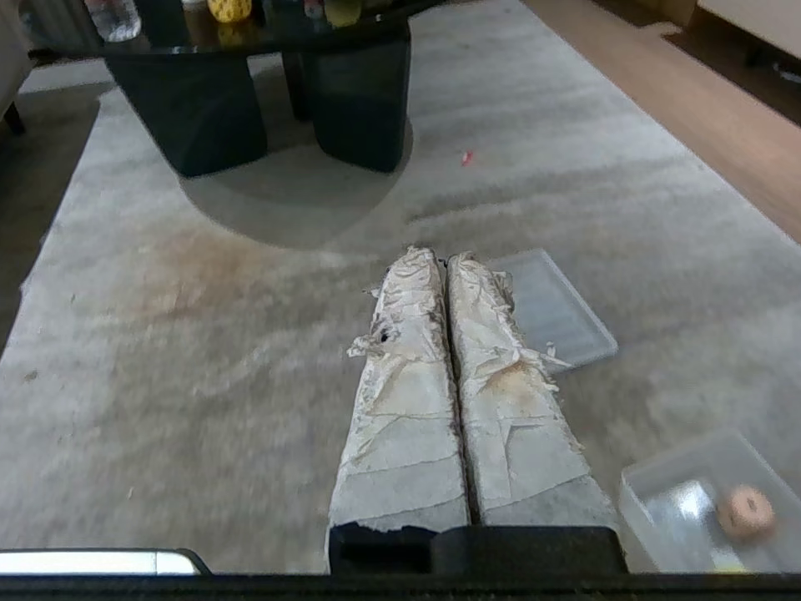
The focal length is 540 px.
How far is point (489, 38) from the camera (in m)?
1.819
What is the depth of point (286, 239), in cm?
115.0
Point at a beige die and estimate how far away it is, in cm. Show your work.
Position in the image: (746, 511)
Opposite edges: (719, 523), (769, 501)
Span in pixels = √((769 - 719)² + (523 - 501)²) = 55 px
Real span ≈ 6.4 cm
Distance = focal length · real span / span in pixels = 540 · 6.4 / 55 = 62.8 cm
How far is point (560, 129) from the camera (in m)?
1.380
